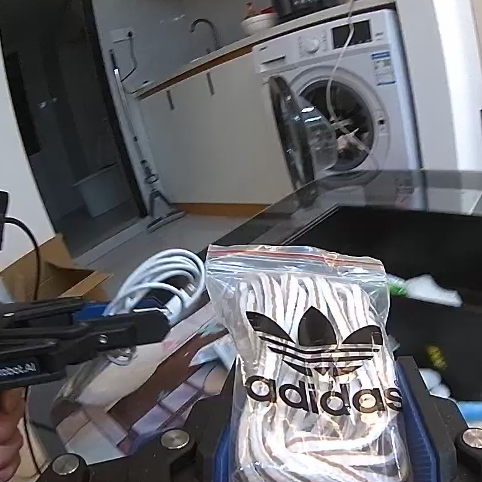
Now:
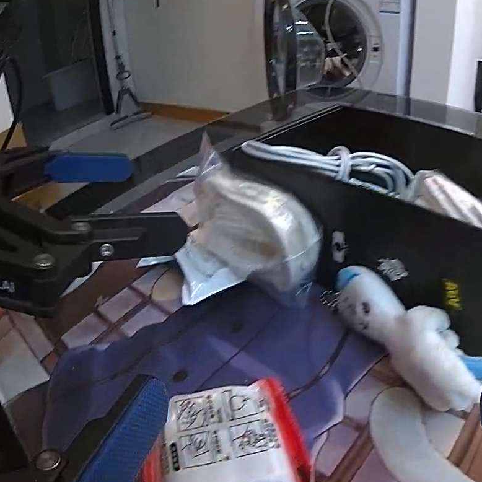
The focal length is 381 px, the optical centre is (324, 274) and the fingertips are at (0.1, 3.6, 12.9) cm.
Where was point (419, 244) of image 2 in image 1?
[405, 320]
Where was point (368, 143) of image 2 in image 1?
[367, 240]
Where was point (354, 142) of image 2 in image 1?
[354, 240]
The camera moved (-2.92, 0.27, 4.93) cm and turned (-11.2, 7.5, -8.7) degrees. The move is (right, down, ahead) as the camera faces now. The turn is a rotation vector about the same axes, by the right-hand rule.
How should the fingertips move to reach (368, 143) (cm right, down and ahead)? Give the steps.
Match in image 1: (367, 240)
Lens distortion: small
With the camera's turn undone = (367, 240) rotated by (11.2, -7.5, 8.7) degrees = (328, 167)
Parallax in x = 328 - 368 = -40 px
Pixels from centre = 328 - 324 = 4 px
Depth = (focal length · move right - pixels from centre · move ahead) / parallax = (381 · (-2.92) - 4 · 4.93) / (-40) = (-1112.52 - 19.72) / (-40) = -1132.24 / (-40) = 28.3 cm
Right of the camera ≈ 3.4 cm
Down from the camera ≈ -10.2 cm
Offset = (right, down, depth) - fingertips = (3.4, -10.2, 28.3) - (0.1, 3.6, 12.9) = (3.3, -13.8, 15.4) cm
Between the fingers? no
